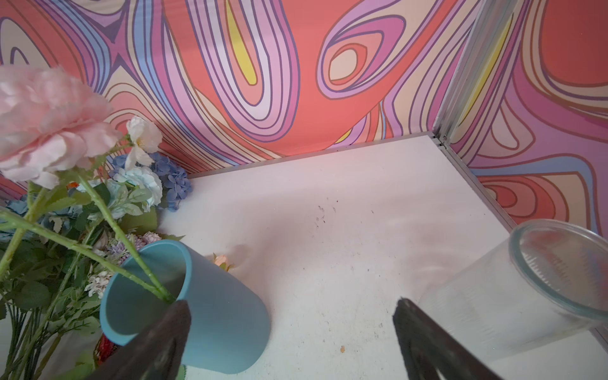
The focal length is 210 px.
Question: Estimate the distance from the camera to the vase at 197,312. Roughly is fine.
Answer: 17 cm

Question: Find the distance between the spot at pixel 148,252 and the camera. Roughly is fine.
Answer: 18 cm

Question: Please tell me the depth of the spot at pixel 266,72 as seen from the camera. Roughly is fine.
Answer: 44 cm

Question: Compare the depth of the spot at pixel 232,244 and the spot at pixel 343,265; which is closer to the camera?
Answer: the spot at pixel 343,265

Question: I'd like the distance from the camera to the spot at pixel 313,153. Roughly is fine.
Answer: 57 cm

